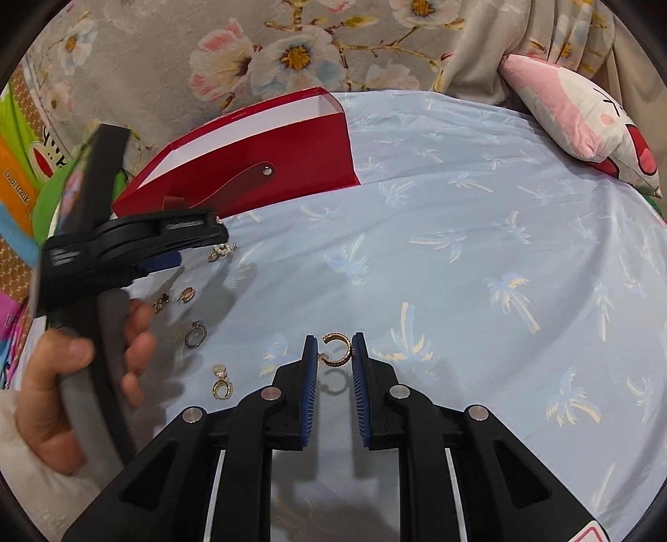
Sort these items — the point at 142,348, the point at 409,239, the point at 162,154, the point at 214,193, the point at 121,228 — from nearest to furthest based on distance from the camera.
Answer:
1. the point at 121,228
2. the point at 142,348
3. the point at 409,239
4. the point at 214,193
5. the point at 162,154

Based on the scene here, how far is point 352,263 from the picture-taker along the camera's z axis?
0.206 metres

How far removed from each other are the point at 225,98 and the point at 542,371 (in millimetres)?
719

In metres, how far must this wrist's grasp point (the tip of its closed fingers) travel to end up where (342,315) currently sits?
0.049

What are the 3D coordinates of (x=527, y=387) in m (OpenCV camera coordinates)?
(0.116, 0.064, 0.114)

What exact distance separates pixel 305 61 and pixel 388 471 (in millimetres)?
663

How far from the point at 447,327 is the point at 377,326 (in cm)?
4.6

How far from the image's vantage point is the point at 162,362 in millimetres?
174

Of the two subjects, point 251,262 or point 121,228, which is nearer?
point 121,228

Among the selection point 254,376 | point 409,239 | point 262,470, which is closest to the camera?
point 262,470

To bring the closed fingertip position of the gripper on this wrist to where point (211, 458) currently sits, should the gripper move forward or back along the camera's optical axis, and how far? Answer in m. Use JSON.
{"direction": "back", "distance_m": 0.071}

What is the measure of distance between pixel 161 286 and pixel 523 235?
1.226ft

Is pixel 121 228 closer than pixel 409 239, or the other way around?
pixel 121 228

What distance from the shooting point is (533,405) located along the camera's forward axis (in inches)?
4.14

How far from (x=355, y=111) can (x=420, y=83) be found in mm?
212

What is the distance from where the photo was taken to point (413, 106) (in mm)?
417

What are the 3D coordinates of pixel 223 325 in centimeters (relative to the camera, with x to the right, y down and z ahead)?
(-8.8, 3.6, 19.0)

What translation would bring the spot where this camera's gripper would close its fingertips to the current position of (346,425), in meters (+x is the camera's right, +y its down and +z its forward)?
(0.005, 0.044, -0.002)

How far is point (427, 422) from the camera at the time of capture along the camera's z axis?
0.061m

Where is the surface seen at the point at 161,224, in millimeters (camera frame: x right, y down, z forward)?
(-98, -32, 120)

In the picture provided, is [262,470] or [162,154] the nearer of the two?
[262,470]

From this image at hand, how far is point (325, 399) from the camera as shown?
140 millimetres

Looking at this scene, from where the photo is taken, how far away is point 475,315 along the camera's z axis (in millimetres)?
155

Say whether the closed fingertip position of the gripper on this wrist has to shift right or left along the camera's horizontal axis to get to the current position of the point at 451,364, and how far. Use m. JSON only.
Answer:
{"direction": "right", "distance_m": 0.068}

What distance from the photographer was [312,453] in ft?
0.392

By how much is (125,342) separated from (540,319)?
27.3cm

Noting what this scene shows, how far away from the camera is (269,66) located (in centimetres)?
41.4
